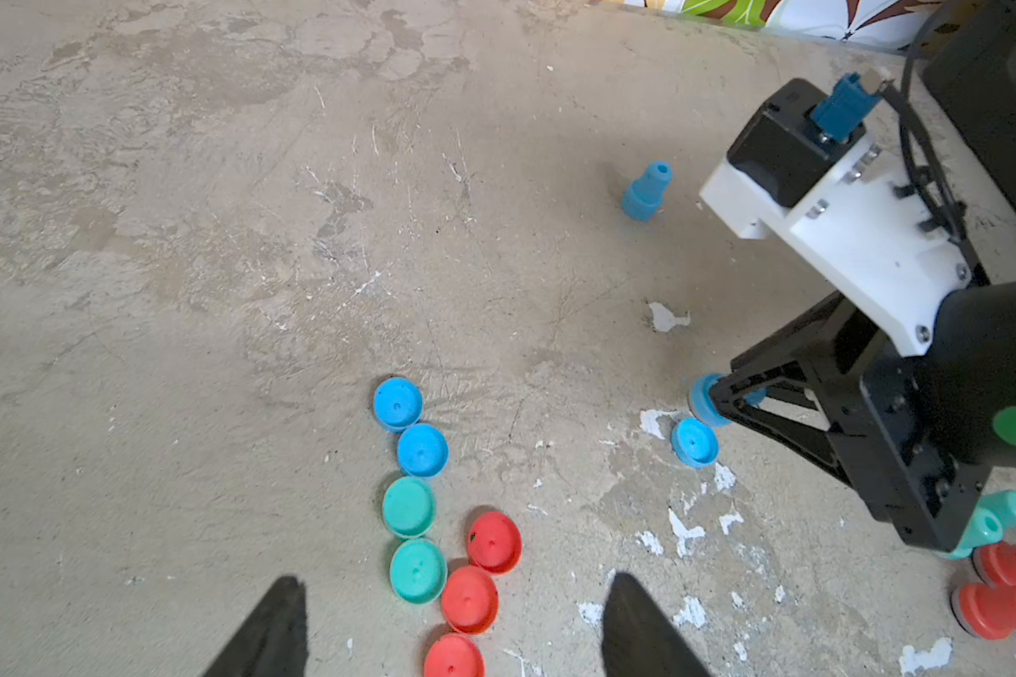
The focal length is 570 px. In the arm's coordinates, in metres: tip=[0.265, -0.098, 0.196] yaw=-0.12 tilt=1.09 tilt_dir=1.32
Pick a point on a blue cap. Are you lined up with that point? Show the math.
Blue cap: pixel (695, 439)
Going straight down, the gripper lands at: (356, 667)
Error right in the image ≈ 0.186 m
Error up in the image ≈ 0.107 m
Image right, in the arm's axes = (cos(yaw), sin(yaw)) = (cos(-0.12), sin(-0.12)) = (0.993, -0.120)
Image up, in the arm's axes = (-sin(yaw), cos(yaw)) = (0.120, 0.993)
Move = error right · image right + error up · image up = 0.186 · (0.993, -0.120) + 0.107 · (0.120, 0.993) = (0.198, 0.084) m
New position = tip + move = (0.265, -0.098) + (0.198, 0.084) = (0.463, -0.014) m
Length of the move = √(0.198² + 0.084²) = 0.215 m
Lined up (within 0.02 m)? 0.215 ≥ 0.02, so no
